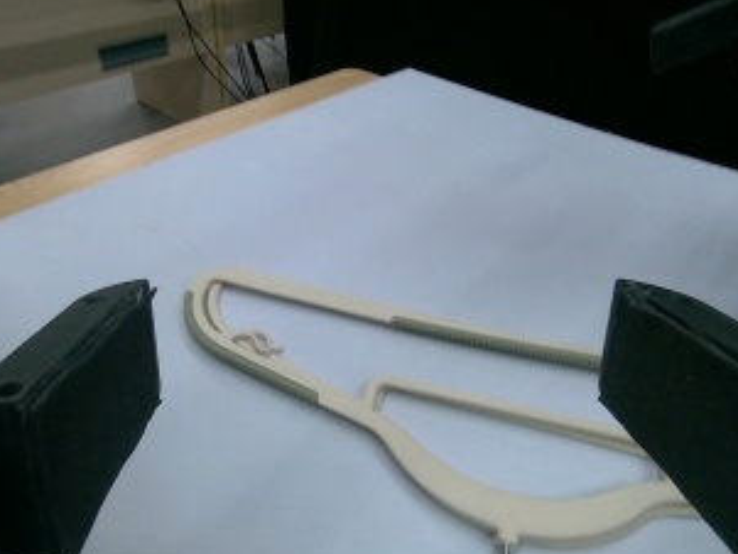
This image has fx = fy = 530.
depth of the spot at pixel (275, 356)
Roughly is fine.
31 cm
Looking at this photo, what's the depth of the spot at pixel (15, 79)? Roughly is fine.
123 cm
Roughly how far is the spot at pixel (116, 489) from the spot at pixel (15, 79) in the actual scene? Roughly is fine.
137 cm
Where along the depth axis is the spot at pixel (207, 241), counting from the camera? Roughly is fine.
40 cm
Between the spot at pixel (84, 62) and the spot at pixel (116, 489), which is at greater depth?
the spot at pixel (84, 62)
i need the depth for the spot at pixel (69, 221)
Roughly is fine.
40 cm
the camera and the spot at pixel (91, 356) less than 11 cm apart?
yep
